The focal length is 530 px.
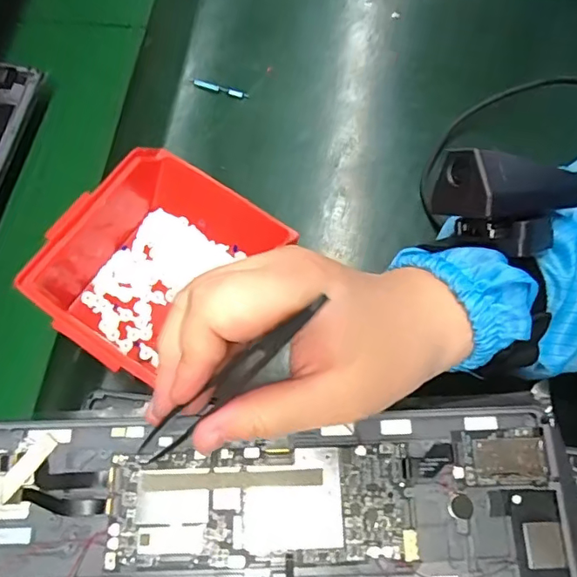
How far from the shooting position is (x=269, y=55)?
444mm

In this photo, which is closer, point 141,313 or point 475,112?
point 141,313

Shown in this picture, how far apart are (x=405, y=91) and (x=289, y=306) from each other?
13.03 inches

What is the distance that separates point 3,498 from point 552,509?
0.742 ft

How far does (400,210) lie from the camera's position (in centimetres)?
39.7

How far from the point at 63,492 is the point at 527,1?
511 millimetres

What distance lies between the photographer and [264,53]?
445mm

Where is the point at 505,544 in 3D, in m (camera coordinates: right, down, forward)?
(0.088, 0.103, 0.213)

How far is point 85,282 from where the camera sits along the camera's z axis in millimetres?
376

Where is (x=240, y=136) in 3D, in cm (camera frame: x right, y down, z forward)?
(-3.7, -12.0, 41.7)

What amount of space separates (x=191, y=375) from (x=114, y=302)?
8.15 inches

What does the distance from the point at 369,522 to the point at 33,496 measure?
139 mm

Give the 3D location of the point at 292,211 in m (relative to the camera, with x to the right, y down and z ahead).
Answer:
(0.003, -0.058, 0.401)

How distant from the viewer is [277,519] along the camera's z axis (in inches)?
8.51

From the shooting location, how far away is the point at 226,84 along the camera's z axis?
43.3cm

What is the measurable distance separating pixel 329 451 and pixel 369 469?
0.061 feet

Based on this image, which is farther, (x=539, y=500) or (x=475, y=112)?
(x=475, y=112)

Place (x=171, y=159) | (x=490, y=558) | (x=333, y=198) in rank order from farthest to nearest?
(x=333, y=198) → (x=171, y=159) → (x=490, y=558)

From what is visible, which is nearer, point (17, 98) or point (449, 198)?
point (449, 198)

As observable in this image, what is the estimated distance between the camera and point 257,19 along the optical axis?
0.453 meters

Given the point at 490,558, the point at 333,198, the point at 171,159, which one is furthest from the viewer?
the point at 333,198

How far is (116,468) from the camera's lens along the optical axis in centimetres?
22.2

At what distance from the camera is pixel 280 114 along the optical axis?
16.75 inches
